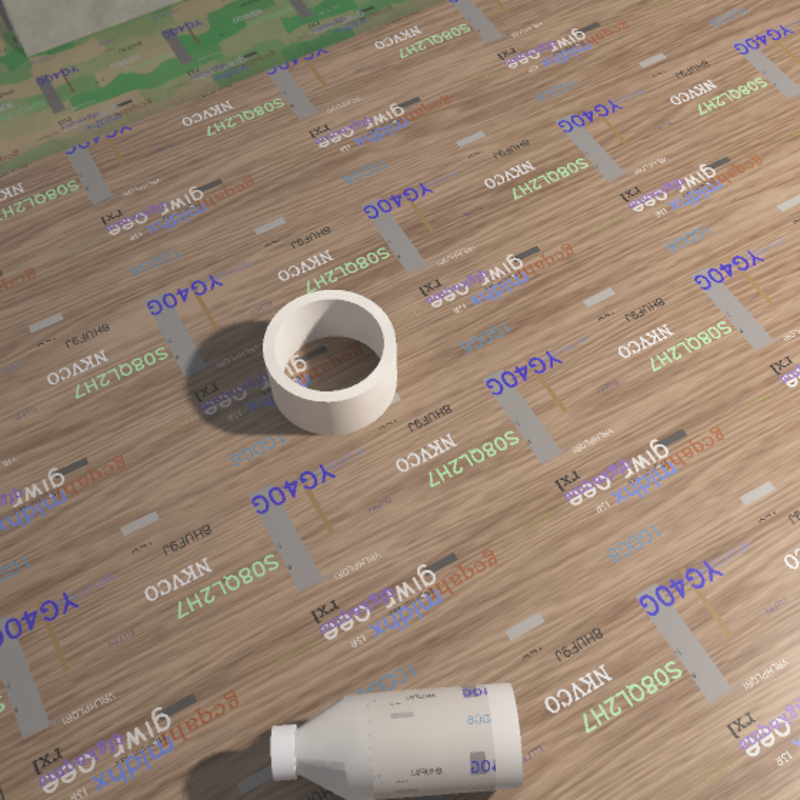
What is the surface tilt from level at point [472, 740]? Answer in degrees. 14°
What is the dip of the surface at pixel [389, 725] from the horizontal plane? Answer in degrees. 10°
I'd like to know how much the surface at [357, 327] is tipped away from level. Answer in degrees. 90°
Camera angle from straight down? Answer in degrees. 30°
